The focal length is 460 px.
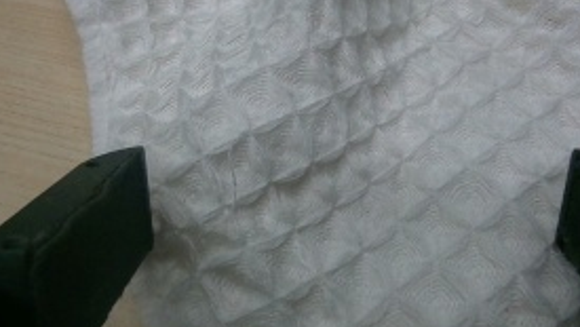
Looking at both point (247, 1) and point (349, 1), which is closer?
point (349, 1)

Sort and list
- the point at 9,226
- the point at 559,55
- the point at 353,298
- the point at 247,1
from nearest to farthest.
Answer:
the point at 9,226
the point at 353,298
the point at 559,55
the point at 247,1

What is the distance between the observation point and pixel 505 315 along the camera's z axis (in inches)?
3.53

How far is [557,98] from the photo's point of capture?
0.112m

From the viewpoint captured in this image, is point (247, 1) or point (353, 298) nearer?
point (353, 298)

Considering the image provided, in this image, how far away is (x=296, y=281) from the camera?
0.315 ft

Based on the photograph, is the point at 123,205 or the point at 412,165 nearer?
the point at 123,205

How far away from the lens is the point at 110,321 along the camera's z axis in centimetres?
10.2

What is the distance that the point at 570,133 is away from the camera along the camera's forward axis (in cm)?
10.7

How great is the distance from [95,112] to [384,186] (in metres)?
0.078

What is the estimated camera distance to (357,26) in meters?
0.114

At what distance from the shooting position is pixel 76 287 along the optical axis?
0.217ft

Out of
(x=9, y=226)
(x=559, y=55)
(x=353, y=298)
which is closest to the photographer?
(x=9, y=226)

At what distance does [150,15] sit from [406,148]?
0.274 feet

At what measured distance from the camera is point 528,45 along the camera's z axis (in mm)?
120

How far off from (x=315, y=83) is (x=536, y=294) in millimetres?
64

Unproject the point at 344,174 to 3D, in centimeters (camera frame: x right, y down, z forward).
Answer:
(1.3, 0.2, 10.7)

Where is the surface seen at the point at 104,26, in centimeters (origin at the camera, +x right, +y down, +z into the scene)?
(-5.3, -3.9, 13.1)

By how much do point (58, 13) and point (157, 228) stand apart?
9.5 cm

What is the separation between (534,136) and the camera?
0.108 m

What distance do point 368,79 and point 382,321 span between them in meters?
0.057

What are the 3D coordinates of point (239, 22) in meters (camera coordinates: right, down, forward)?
(-0.014, -0.040, 0.129)

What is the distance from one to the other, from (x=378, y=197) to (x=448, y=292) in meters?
0.025
